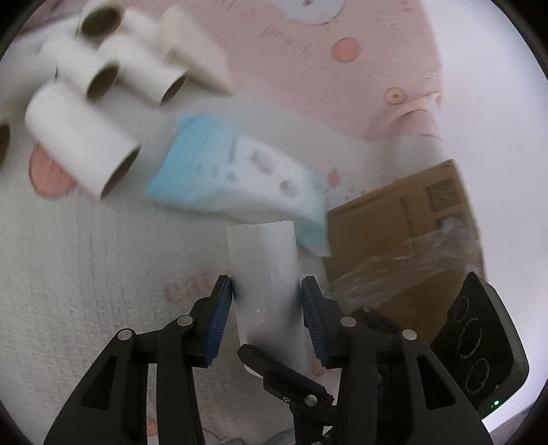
**Question:** Give an estimate of the distance between the spot at pixel (326, 241) and the spot at pixel (154, 72). Give it in cm.
**Answer:** Between the spot at pixel (326, 241) and the spot at pixel (154, 72), the distance is 24.1 cm.

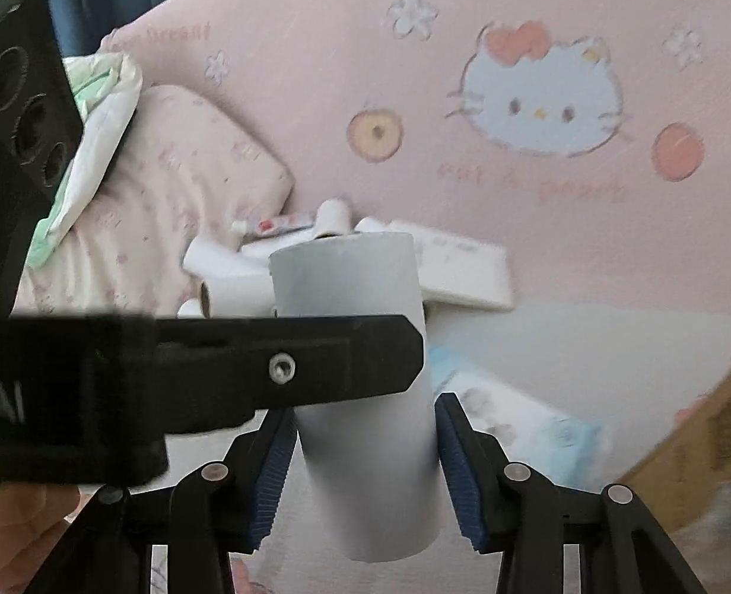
**Question:** Give an estimate of the distance between the spot at pixel (298, 343) and the spot at pixel (155, 96). Give it in cm.
**Answer:** Between the spot at pixel (298, 343) and the spot at pixel (155, 96), the distance is 56.6 cm.

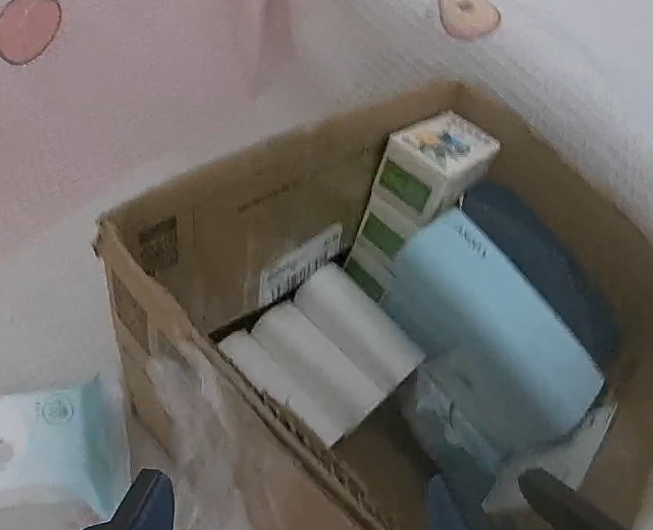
**Question:** Give an estimate of the distance between the spot at pixel (428, 229) and the spot at pixel (394, 352). Give it in cm.
**Answer:** Between the spot at pixel (428, 229) and the spot at pixel (394, 352), the distance is 8.3 cm.

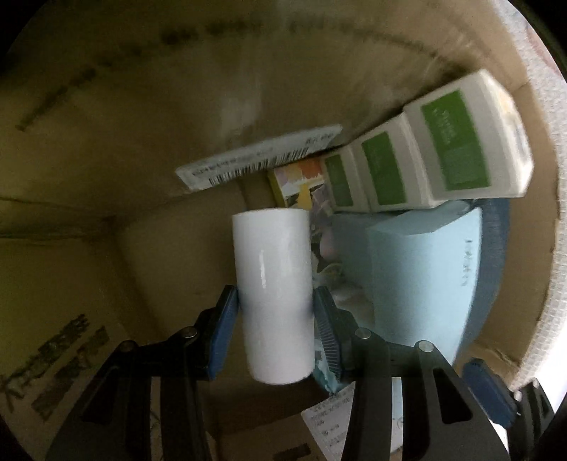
**Question:** Give an estimate of the distance between the spot at pixel (145, 315) and the spot at pixel (296, 166). Give it in cm.
**Answer:** Between the spot at pixel (145, 315) and the spot at pixel (296, 166), the distance is 19.2 cm.

